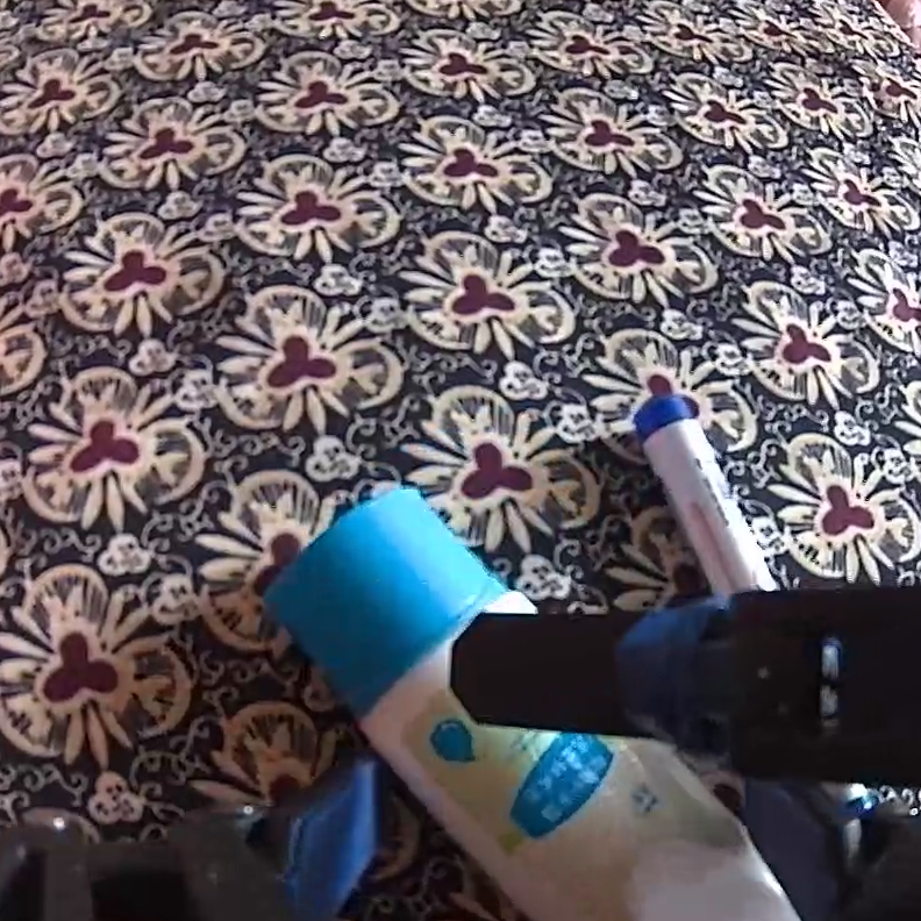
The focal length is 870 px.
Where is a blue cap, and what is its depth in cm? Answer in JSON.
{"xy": [385, 584], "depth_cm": 14.6}
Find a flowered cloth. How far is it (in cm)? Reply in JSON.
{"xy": [256, 158], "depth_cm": 20.7}
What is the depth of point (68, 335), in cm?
17.3
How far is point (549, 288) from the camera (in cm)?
21.4
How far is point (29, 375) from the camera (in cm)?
16.7
